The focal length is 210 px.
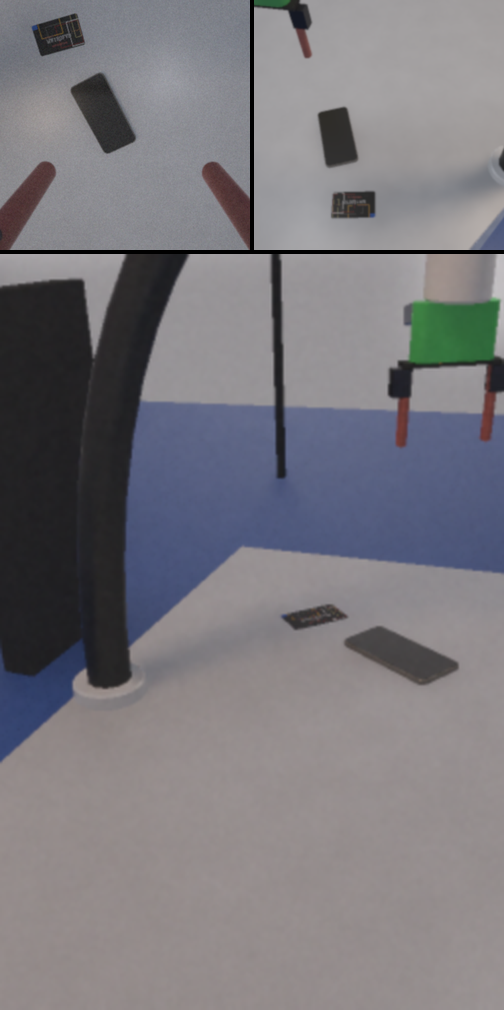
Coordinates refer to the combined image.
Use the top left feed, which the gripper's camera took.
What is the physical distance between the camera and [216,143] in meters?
0.413

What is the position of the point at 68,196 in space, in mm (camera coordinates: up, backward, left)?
(-154, -453, 122)

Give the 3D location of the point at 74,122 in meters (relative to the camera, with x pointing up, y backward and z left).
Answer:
(0.004, -0.410, 0.100)

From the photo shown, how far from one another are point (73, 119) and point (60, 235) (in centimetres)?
27.4

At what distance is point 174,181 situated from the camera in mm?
436

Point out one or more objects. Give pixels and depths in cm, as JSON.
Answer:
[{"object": "card", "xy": [58, 34], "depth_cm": 36.8}, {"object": "phone", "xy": [103, 113], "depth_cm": 39.5}]

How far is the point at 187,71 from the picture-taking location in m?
0.379

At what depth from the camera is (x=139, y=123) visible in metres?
0.407

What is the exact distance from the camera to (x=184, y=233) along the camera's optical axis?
1.533 ft

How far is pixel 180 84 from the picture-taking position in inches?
15.19

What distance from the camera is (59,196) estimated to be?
45.3 centimetres

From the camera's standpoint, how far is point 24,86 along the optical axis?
0.395m
